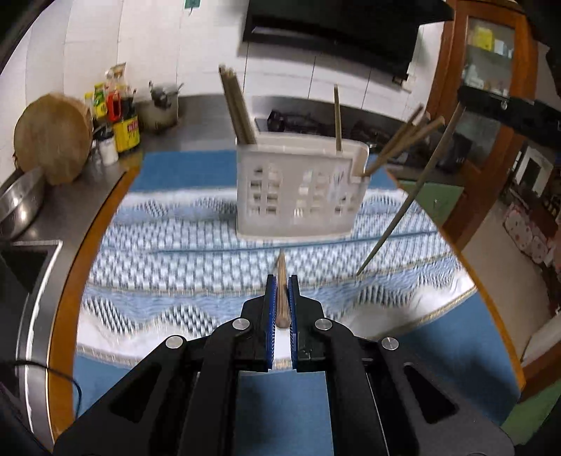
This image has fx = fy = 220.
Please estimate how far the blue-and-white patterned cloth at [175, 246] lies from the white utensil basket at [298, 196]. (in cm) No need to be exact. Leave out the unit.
19

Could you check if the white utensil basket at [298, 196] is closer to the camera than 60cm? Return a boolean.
True

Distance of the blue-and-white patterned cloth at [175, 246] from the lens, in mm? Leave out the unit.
292

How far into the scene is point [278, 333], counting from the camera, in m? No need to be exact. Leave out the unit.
0.23

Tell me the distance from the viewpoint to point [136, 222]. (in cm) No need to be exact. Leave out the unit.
31

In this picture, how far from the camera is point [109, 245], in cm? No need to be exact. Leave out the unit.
26

